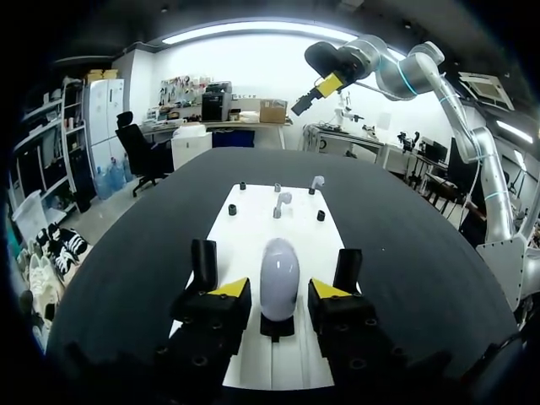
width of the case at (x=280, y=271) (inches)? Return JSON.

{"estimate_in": 0.9}

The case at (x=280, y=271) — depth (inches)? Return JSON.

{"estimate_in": 3.9}

